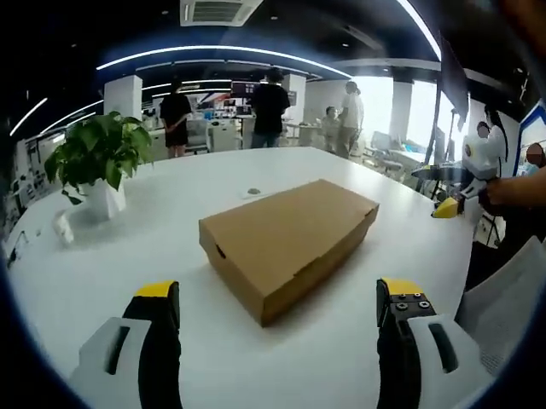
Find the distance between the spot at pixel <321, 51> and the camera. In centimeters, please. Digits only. 327.3
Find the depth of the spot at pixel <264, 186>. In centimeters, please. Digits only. 58.8
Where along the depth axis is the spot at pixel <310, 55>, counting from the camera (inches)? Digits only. 139.6
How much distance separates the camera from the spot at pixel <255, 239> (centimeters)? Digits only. 22.0
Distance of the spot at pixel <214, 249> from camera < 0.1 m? no
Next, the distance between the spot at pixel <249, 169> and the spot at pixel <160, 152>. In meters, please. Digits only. 2.592
